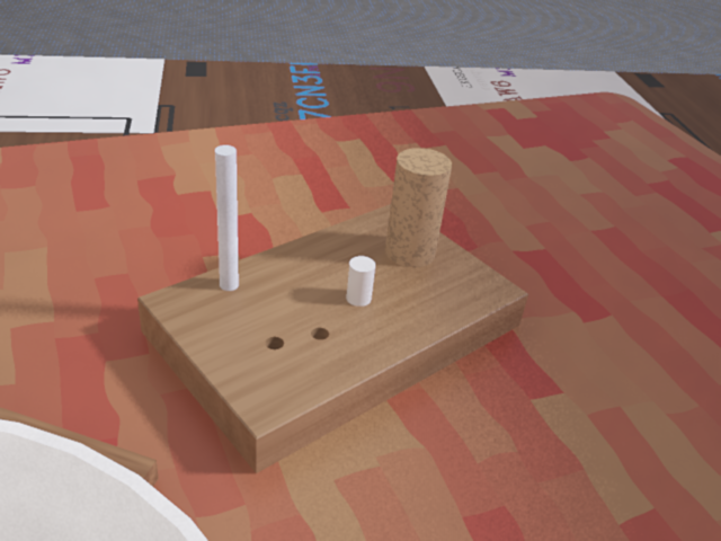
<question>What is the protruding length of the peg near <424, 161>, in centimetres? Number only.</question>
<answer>4.1</answer>
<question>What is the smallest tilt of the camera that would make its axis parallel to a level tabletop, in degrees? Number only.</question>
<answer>37</answer>
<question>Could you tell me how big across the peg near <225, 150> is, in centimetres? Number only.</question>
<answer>0.7</answer>
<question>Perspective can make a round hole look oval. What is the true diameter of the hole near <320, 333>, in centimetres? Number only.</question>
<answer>0.6</answer>
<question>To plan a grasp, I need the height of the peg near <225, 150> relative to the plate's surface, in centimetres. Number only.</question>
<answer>5.4</answer>
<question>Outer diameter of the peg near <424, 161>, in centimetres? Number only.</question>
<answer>2.0</answer>
